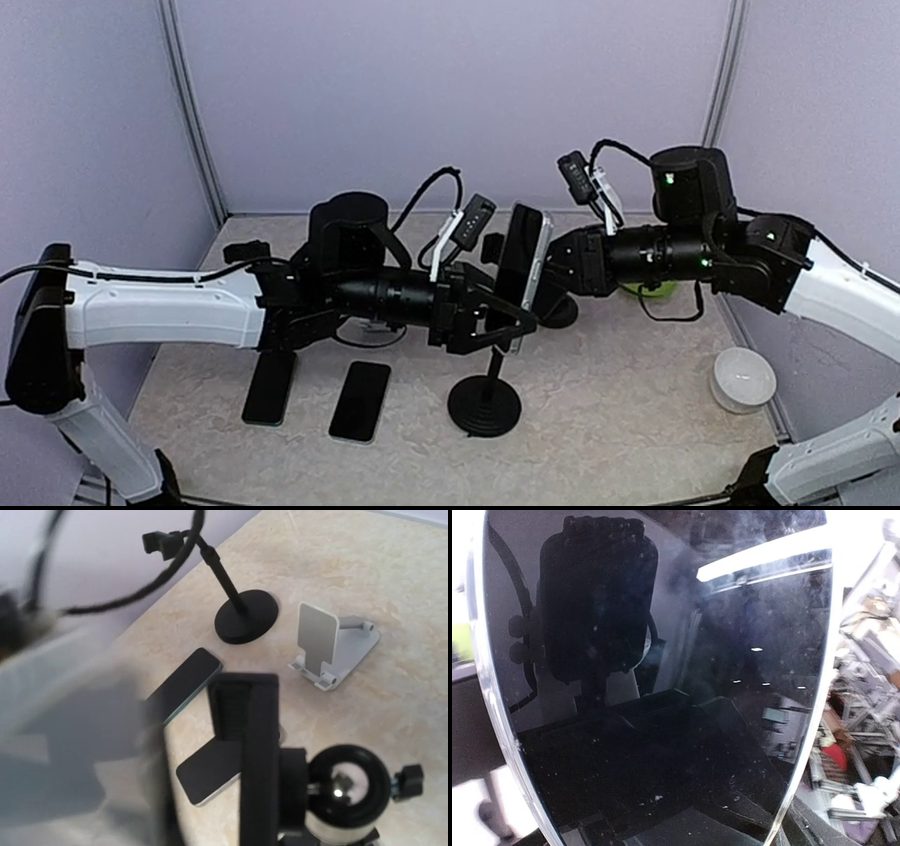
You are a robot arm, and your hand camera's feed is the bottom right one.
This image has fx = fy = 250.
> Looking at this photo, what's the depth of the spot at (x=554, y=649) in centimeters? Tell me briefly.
4.7 cm.
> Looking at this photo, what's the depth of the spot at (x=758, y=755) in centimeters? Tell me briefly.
6.3 cm.
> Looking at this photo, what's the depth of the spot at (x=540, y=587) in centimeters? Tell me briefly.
4.3 cm.
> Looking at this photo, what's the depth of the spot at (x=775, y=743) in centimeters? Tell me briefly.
6.2 cm.
